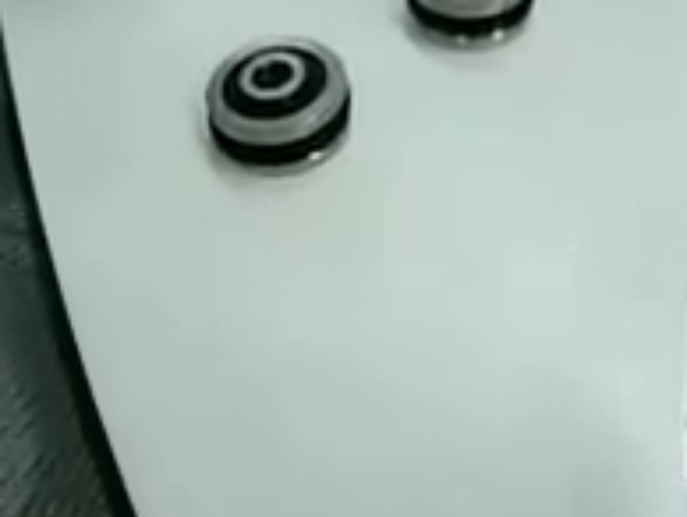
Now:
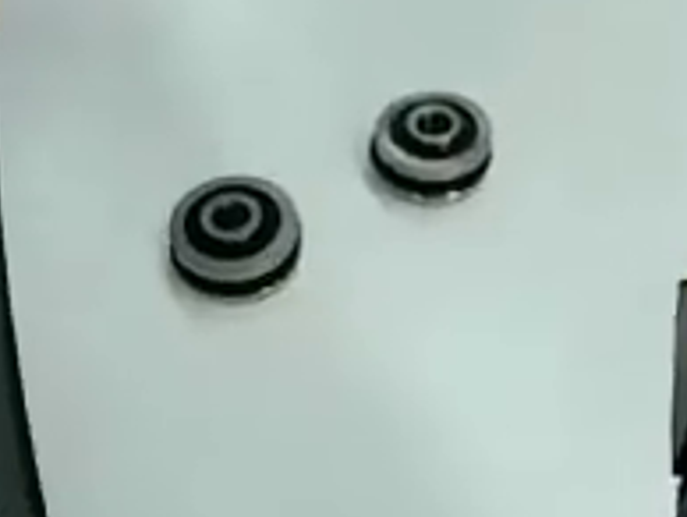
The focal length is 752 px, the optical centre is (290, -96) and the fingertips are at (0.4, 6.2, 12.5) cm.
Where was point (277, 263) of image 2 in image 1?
[326, 120]
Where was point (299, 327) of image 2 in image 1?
[350, 192]
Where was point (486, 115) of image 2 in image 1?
out of view
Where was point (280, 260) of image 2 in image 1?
[329, 116]
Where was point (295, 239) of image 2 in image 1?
[344, 92]
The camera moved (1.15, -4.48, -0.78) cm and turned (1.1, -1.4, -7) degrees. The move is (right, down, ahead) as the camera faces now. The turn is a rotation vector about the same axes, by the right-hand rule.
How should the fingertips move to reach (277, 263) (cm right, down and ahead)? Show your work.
Same point in image 1: (326, 120)
Lens distortion: too large to triangulate
Depth by eye ≈ 20.9 cm
Right of the camera ≈ -0.4 cm
Down from the camera ≈ 10.9 cm
From the fingertips = (right, down, depth) - fingertips = (-0.4, 10.9, 20.9) - (0.4, 6.2, 12.5) = (-0.8, 4.7, 8.4) cm
Is that point where the fingertips would close? no
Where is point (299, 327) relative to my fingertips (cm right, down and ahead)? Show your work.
Same point in image 1: (350, 192)
Lens distortion: too large to triangulate
Depth by eye ≈ 20.3 cm
Right of the camera ≈ 0.3 cm
Down from the camera ≈ 12.9 cm
From the fingertips = (right, down, depth) - fingertips = (0.3, 12.9, 20.3) - (0.4, 6.2, 12.5) = (-0.1, 6.7, 7.8) cm
Is that point where the fingertips would close? no
